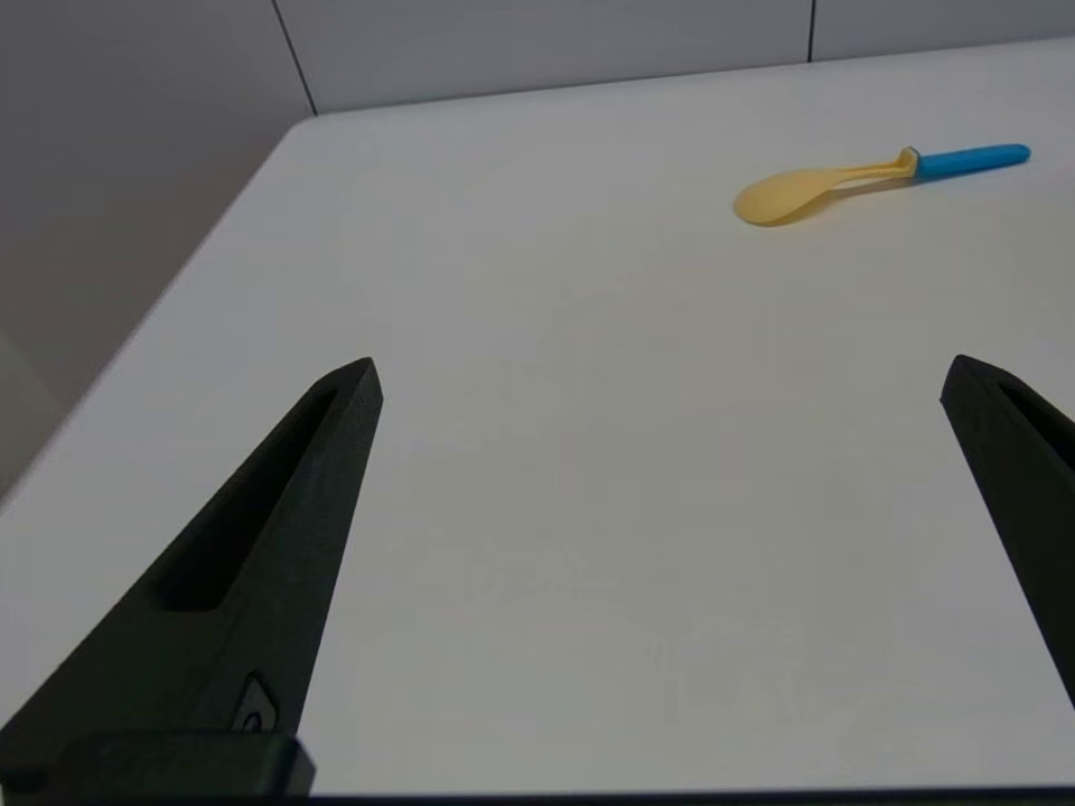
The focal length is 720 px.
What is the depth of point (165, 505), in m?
0.296
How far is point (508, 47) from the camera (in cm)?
57.1
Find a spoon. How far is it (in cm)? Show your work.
Pixel: (793, 188)
Edges: (733, 210), (984, 146)
Size in pixels = √((984 - 733)² + (210 - 146)²) = 259 px
True size ≈ 15.4 cm
Depth = focal length × true size / size in pixels = 720 × 15.4 / 259 = 42.8 cm
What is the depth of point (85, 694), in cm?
6.3
